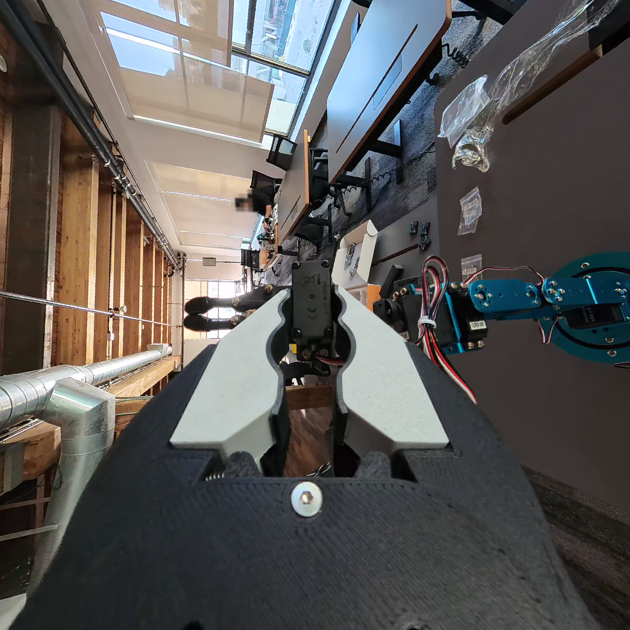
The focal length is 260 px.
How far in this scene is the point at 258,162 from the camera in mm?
4947

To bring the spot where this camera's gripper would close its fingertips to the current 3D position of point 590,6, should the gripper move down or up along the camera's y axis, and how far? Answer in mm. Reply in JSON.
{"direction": "up", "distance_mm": 398}

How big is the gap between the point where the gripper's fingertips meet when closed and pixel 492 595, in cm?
12.9

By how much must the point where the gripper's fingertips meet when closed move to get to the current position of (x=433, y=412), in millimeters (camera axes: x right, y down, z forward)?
(32, 40, -82)

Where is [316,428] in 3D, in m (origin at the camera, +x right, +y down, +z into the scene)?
(0.019, 1.853, 4.309)

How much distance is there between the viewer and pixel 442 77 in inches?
75.58

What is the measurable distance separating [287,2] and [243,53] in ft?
2.491

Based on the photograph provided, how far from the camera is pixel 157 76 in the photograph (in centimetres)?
343.6

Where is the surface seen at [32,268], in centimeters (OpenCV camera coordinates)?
(-272.8, -44.8, 255.0)

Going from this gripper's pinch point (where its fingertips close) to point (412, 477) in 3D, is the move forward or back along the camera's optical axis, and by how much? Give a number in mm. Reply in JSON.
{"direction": "back", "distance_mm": 95}

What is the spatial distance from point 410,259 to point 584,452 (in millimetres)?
956

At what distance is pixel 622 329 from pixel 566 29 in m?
0.435

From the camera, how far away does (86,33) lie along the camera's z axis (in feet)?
9.155

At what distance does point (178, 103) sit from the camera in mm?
3811

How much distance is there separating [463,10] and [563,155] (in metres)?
2.342

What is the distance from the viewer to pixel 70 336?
3450mm

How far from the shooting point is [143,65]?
3.295 m

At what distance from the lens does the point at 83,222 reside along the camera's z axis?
3565 mm

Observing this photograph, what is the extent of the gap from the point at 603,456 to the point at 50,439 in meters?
3.149

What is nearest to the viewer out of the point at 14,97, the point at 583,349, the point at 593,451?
the point at 583,349

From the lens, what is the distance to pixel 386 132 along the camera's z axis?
8.511 feet

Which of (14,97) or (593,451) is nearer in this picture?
(593,451)

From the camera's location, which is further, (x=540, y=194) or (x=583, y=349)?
(x=540, y=194)

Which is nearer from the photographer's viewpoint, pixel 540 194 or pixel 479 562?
pixel 479 562

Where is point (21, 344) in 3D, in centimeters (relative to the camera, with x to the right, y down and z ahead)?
(-275.8, 27.9, 248.4)

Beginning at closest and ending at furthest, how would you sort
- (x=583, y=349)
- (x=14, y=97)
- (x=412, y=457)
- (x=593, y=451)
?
(x=412, y=457)
(x=583, y=349)
(x=593, y=451)
(x=14, y=97)

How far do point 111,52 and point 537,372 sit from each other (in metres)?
4.993
